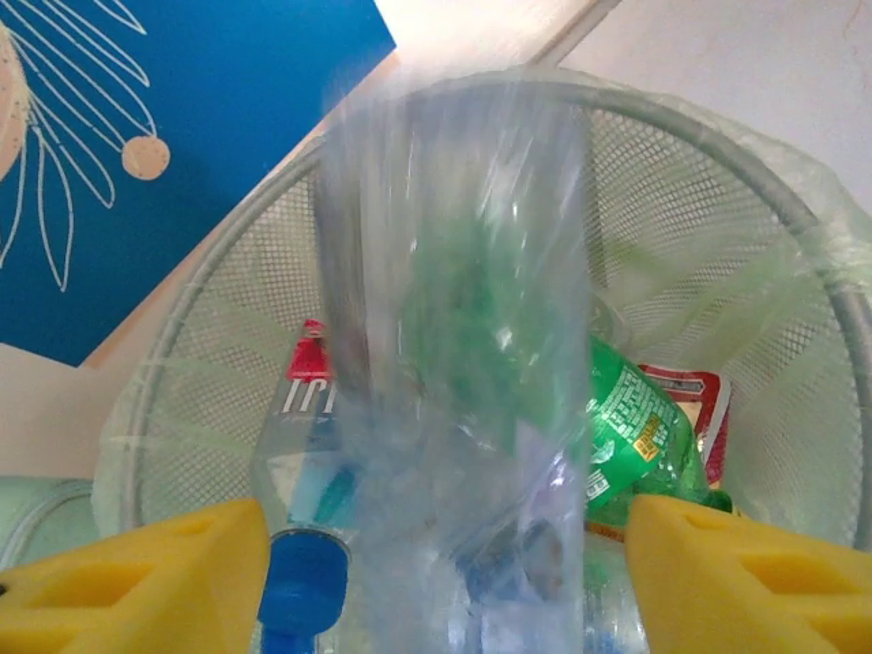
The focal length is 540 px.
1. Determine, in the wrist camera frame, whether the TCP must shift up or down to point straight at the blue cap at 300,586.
down
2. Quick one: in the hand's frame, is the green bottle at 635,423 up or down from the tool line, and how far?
down 44 millimeters
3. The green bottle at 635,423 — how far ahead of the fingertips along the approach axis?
92 millimeters
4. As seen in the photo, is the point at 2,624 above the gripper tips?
no
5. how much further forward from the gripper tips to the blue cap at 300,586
53 millimeters
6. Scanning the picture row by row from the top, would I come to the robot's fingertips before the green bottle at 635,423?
no
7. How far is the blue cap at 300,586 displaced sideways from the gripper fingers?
left 48 millimeters
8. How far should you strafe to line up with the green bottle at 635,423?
right 70 millimeters
